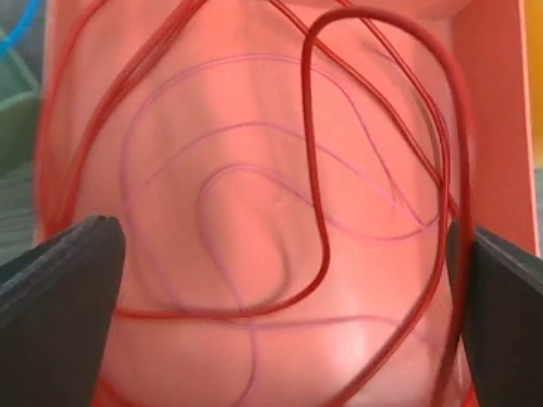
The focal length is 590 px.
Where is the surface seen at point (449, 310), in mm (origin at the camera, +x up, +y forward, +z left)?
(-49, 272, -82)

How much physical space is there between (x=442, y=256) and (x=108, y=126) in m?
0.162

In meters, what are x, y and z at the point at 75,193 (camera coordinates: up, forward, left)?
(0.004, 0.244, 0.080)

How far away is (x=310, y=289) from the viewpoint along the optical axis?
10.27 inches

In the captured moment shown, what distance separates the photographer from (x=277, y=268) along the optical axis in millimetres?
260

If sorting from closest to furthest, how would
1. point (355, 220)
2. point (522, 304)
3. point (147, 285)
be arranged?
1. point (522, 304)
2. point (147, 285)
3. point (355, 220)

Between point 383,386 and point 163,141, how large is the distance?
144 millimetres

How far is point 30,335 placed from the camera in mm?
100

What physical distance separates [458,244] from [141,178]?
0.153 meters

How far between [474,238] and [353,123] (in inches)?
6.08

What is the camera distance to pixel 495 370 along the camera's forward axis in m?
0.115

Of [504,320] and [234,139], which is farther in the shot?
[234,139]

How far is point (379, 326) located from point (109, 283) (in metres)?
0.154

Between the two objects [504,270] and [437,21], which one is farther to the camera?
[437,21]

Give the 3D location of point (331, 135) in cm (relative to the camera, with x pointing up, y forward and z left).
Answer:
(3.2, 27.2, -2.8)

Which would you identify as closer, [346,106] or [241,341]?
[241,341]

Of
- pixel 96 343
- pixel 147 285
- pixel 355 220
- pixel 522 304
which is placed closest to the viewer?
pixel 522 304

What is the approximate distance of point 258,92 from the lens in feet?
0.880

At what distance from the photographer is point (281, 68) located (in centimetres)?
27.2

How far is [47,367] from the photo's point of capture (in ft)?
0.352

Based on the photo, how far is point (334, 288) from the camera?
263mm

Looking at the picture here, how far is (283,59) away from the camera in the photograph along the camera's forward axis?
0.893ft

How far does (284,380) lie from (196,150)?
4.16 inches
